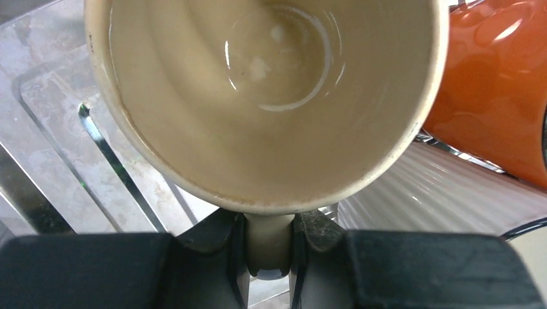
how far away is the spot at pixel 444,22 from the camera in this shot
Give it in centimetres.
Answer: 7.0 centimeters
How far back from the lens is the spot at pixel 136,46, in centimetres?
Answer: 8.6 centimeters
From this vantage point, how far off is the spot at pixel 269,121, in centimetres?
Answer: 13.1 centimeters
